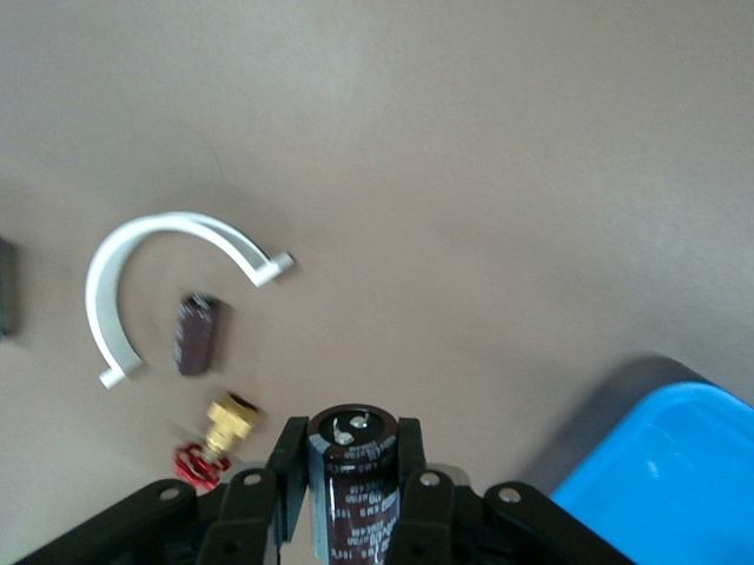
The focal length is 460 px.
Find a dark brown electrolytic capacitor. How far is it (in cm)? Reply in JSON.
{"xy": [352, 494], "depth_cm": 13.7}
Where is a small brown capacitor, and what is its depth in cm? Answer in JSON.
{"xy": [196, 336], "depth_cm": 35.3}
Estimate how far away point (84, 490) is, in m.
0.453
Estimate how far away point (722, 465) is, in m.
0.340
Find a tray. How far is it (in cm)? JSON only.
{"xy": [672, 471], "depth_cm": 34.8}
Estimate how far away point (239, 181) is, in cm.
34.0
